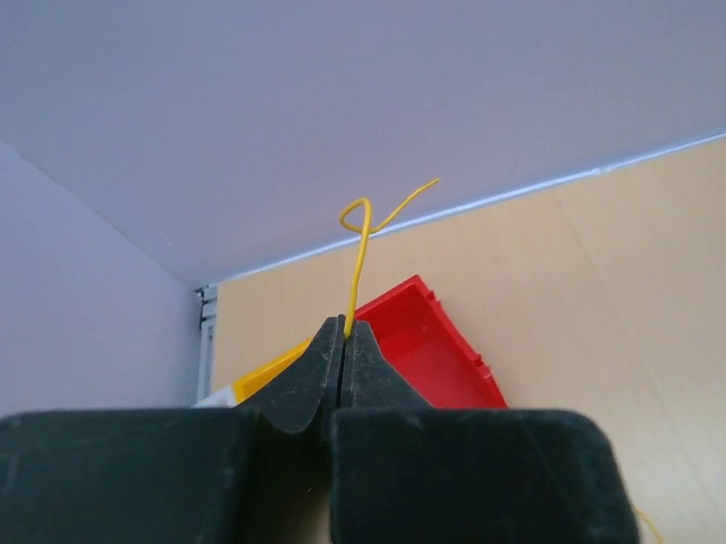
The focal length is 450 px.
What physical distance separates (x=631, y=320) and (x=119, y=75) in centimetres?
57.5

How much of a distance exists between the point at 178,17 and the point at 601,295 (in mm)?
511

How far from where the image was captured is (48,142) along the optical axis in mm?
452

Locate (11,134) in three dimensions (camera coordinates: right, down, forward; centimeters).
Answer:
(-35.4, -14.4, 43.8)

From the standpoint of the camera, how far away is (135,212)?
550 millimetres

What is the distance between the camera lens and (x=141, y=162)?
491 mm

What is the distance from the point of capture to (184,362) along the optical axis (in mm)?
625

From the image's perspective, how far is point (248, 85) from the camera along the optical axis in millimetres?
434

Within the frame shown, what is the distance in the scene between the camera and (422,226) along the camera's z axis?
630mm

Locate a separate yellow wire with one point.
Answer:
[360, 261]

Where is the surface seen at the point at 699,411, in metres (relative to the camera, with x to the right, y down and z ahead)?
(0.320, 0.128, 0.422)

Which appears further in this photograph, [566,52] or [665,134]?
[665,134]

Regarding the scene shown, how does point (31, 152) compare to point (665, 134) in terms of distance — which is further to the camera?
point (665, 134)

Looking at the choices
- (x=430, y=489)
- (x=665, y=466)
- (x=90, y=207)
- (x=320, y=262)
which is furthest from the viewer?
(x=320, y=262)

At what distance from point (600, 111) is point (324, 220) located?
0.368m

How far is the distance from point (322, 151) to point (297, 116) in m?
0.056

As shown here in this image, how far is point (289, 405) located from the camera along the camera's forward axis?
0.253ft

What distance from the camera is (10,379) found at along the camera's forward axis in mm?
383
